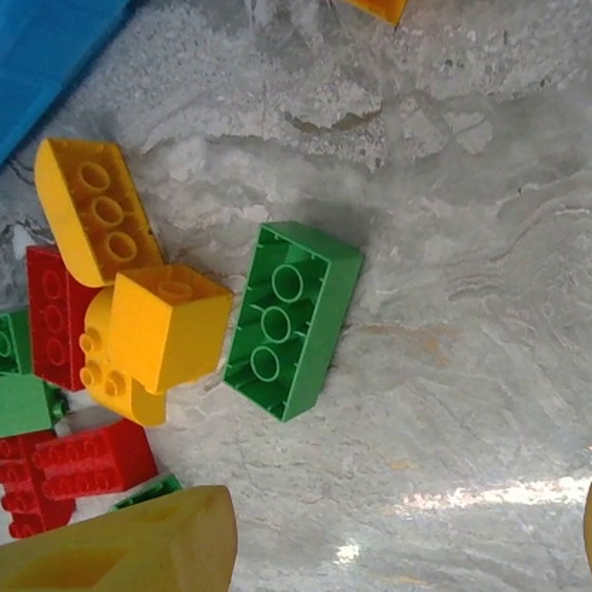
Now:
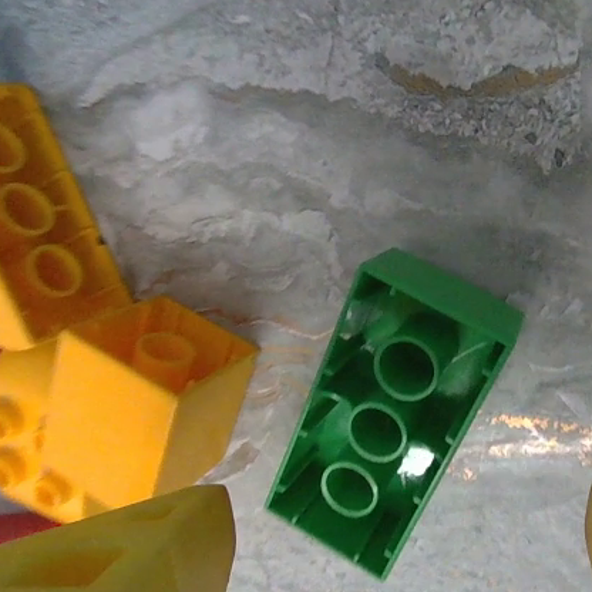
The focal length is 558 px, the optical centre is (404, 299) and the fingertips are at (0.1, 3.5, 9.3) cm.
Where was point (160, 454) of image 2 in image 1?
[163, 344]
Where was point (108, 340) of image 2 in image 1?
[142, 280]
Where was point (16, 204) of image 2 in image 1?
[102, 208]
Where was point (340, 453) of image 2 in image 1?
[260, 341]
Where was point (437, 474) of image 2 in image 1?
[305, 346]
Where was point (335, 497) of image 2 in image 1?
[257, 370]
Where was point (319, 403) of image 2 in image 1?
[247, 310]
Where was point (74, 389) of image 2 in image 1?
[123, 307]
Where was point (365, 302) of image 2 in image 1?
[266, 247]
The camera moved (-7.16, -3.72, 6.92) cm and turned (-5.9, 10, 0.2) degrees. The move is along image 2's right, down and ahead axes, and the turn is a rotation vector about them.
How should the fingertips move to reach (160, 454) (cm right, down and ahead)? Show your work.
Same point in image 1: (163, 344)
Lens distortion: small
Corrected for the turn = (163, 344) rotated by (5.9, -10, -0.2) degrees = (38, 289)
Shift in y = 289 - 454 = -165 px
Pixels from centre = 289 - 299 = -10 px
Depth = (focal length · move down - pixels from centre · move ahead) / shift = (558 · (-3.72) - (-10) · 6.92) / (-165) = (-2075.76 - (-69.2)) / (-165) = -2006.56 / (-165) = 12.2 cm
Right of the camera = (x - centre x) · depth / focal length = (160 - 404) · 12.2 / 558 = -5.3 cm
Down from the camera = (y - centre y) · depth / focal length = (454 - 299) · 12.2 / 558 = 3.4 cm
From the fingertips = (right, down, depth) - fingertips = (-5.3, 3.4, 12.2) - (0.1, 3.5, 9.3) = (-5.4, -0.1, 2.9) cm
Would closing now pinch that exact spot? no
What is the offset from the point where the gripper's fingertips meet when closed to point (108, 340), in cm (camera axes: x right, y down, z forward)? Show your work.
Same point in image 1: (142, 280)
Lens distortion: small
Corrected for the turn = (142, 280) rotated by (5.9, -10, -0.2) degrees = (8, 218)
Shift in y = 218 - 340 = -122 px
Pixels from centre = 218 - 299 = -81 px
Depth = (focal length · move down - pixels from centre · move ahead) / shift = (558 · (-3.72) - (-81) · 6.92) / (-122) = (-2075.76 - (-560.52)) / (-122) = -1515.24 / (-122) = 12.4 cm
Right of the camera = (x - centre x) · depth / focal length = (108 - 404) · 12.4 / 558 = -6.6 cm
Down from the camera = (y - centre y) · depth / focal length = (340 - 299) · 12.4 / 558 = 0.9 cm
From the fingertips = (right, down, depth) - fingertips = (-6.6, 0.9, 12.4) - (0.1, 3.5, 9.3) = (-6.7, -2.6, 3.1) cm
Would closing now pinch that exact spot? no
